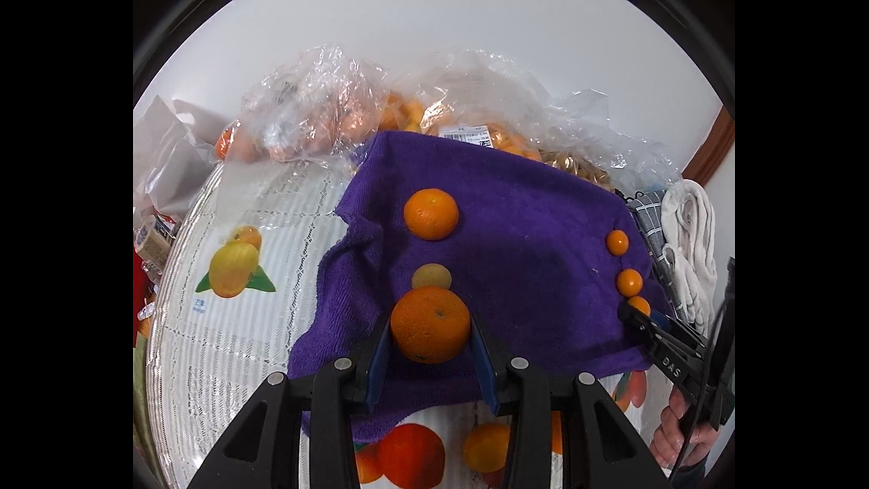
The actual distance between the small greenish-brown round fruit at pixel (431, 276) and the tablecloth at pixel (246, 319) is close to 5.4 in.
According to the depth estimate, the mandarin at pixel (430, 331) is 3.8 in from the camera.
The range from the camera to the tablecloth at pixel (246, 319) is 4.8 in.
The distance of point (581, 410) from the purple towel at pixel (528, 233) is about 6.9 in.
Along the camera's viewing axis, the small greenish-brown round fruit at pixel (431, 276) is 5.6 in out.
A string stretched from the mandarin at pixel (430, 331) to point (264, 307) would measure 4.8 in.
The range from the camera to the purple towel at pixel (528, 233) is 7.9 in.
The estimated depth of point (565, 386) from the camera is 2.5 in.
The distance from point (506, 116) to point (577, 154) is 4.5 in.
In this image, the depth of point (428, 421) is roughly 4.7 in.
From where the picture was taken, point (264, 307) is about 5.1 in away.
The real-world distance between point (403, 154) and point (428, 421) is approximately 8.2 in.
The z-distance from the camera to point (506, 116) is 9.0 in.
